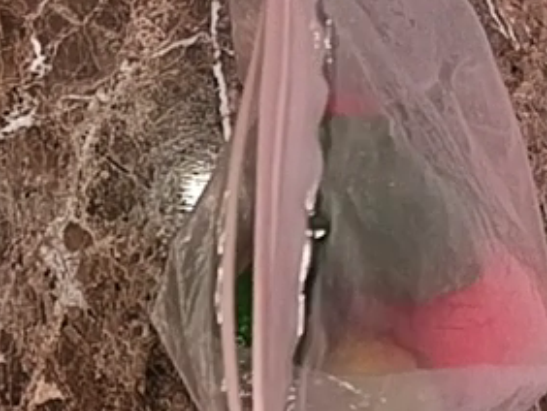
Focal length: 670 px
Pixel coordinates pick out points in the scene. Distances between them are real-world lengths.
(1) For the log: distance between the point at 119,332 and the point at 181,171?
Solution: 3.9 inches
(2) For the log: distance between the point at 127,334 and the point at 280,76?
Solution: 10.3 inches
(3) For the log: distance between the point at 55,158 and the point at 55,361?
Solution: 4.5 inches
